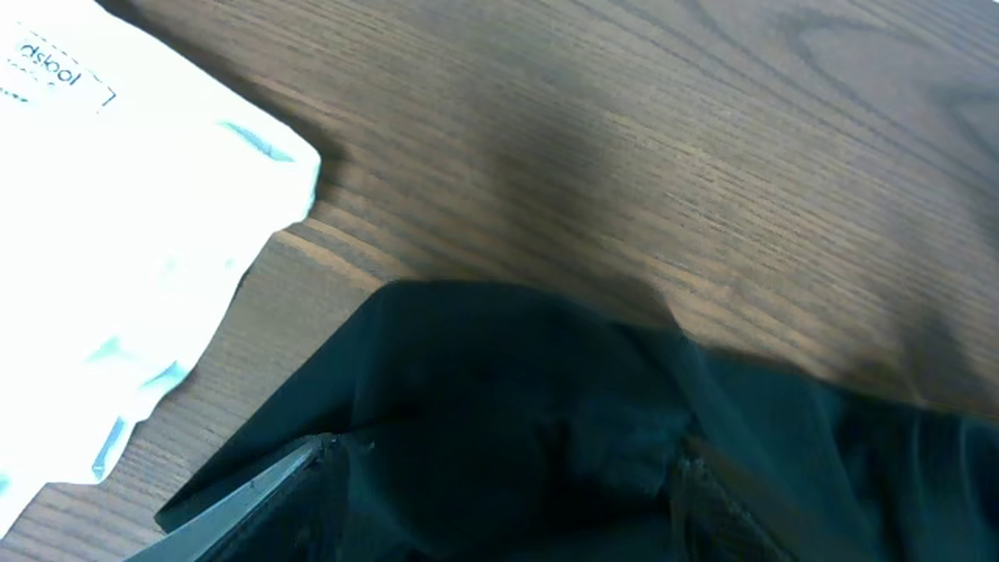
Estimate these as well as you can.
The Euclidean distance from the gripper fingertips to the dark fabric at <519, 411> is 12.6 cm.
To face the cloth at <158, 174> head-on, the hand should translate 13.3 cm to the left and 2.4 cm up.
Moving straight along its axis, the tool tip reaches the level of the cloth at <158, 174> after 12.2 cm.
